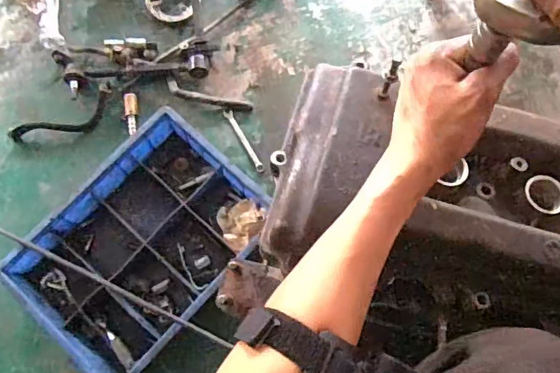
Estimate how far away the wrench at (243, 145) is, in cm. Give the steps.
Edge pixels: (225, 109), (262, 173)
Actual size across the line of sight: about 15.8 cm
Size in the image = sqrt((262 - 225)^2 + (173 - 109)^2) = 74 px
Focal length: about 510 px
Depth = focal length * actual size / size in the image = 510 * 15.8 / 74 = 108.9 cm
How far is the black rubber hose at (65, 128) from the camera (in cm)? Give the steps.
Edge pixels: (11, 140), (111, 90)
Actual size across the line of sight: about 23.6 cm
Size in the image = sqrt((111 - 11)^2 + (140 - 90)^2) = 112 px
Depth = focal length * actual size / size in the image = 510 * 23.6 / 112 = 107.5 cm
